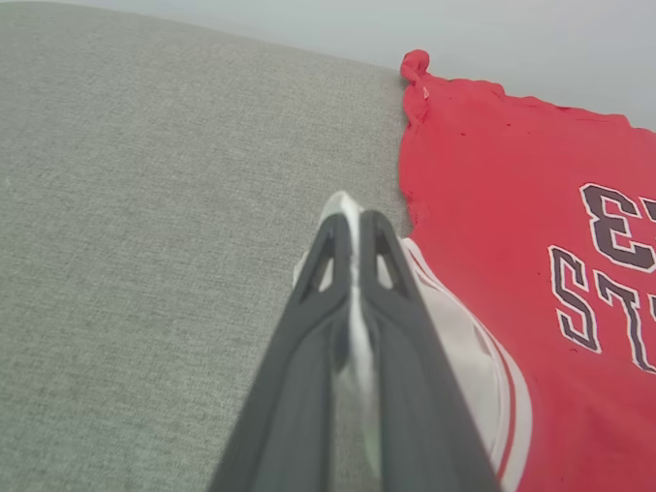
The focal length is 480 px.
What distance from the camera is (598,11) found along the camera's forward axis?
0.533 m

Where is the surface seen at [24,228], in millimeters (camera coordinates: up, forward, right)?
(10, 260, -157)

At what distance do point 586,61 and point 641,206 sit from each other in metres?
0.346

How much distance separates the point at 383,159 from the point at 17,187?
22.0 centimetres

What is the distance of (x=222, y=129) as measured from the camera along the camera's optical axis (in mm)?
333

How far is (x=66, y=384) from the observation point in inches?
8.41

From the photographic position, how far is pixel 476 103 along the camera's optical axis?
1.354 ft

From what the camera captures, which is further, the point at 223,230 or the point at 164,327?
the point at 223,230

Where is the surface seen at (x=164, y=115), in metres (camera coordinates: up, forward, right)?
(0.092, 0.336, -0.114)

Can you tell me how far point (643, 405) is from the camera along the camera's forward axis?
0.228 meters

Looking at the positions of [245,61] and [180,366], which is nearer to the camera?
[180,366]

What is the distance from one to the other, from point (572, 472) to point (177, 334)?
0.186m

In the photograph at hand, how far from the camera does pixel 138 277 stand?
247 mm

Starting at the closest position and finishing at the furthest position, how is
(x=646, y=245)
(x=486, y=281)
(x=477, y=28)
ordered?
1. (x=486, y=281)
2. (x=646, y=245)
3. (x=477, y=28)

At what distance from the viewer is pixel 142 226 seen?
0.878 ft

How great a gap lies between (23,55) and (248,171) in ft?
0.736

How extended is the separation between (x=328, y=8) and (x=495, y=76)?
0.247 metres

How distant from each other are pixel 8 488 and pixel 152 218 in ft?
0.438

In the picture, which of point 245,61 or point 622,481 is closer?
point 622,481

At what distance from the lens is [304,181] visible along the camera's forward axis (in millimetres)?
305

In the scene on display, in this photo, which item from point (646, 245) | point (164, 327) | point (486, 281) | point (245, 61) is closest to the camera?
point (164, 327)

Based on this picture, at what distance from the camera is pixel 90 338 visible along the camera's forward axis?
226mm

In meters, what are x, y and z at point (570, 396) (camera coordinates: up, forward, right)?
(-0.073, 0.225, 0.116)
